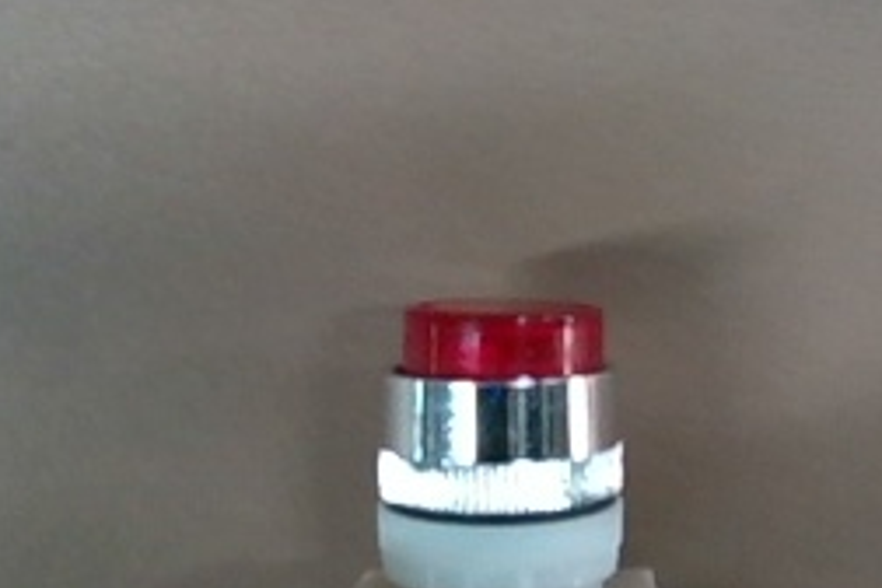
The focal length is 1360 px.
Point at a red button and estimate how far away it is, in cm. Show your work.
Position in the image: (453, 341)
Edge pixels: (404, 341), (603, 341)
Apparent size = 603 − 404 = 199 px
True size ≈ 2.3 cm
Depth = focal length × true size ÷ apparent size = 1360 × 2.3 ÷ 199 = 15.7 cm
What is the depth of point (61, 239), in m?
0.17
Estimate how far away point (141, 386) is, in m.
0.18
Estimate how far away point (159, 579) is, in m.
0.18
